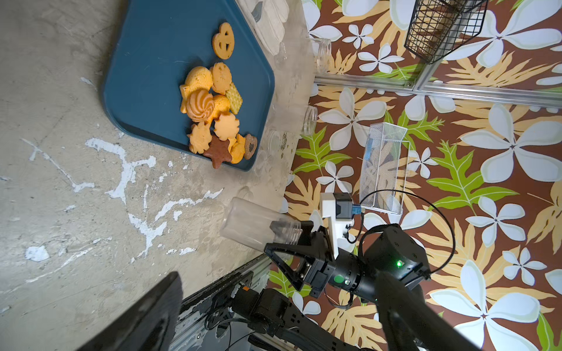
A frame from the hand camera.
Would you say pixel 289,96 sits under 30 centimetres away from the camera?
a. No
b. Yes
a.
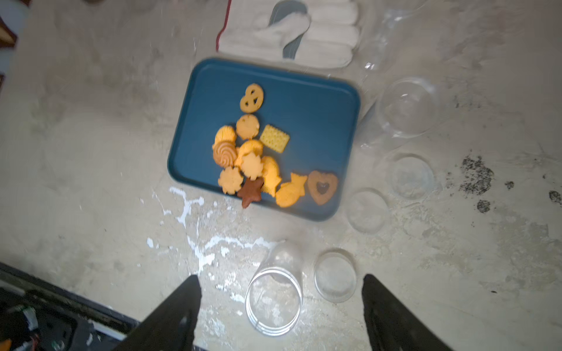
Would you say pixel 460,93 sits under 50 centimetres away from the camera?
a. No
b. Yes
b.
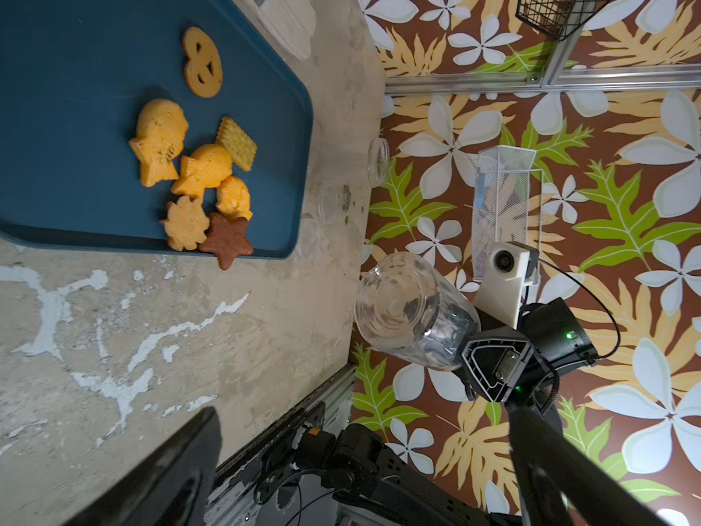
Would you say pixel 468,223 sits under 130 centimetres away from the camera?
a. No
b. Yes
b.
